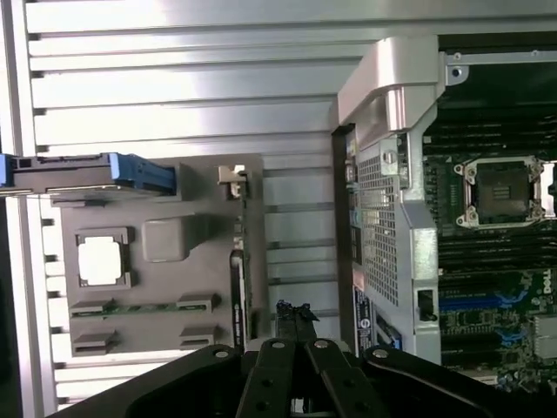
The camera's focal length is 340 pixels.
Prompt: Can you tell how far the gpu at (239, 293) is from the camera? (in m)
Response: Around 0.300 m.

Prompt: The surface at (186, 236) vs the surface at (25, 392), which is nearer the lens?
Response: The surface at (186, 236) sits closer.

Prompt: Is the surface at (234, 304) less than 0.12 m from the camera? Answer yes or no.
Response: no

